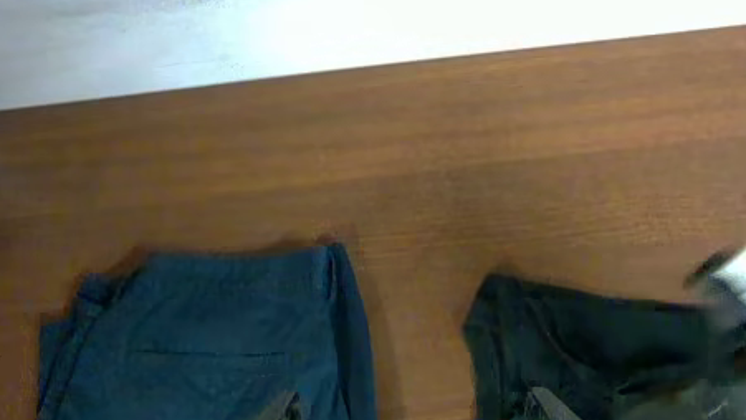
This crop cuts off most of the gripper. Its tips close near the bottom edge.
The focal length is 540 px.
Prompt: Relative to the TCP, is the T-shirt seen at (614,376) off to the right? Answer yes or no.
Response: Yes.

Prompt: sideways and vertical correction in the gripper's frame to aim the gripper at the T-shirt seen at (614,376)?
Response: Right by 0.169 m; down by 0.248 m.

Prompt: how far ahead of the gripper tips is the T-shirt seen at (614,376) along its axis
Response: 0.290 m.

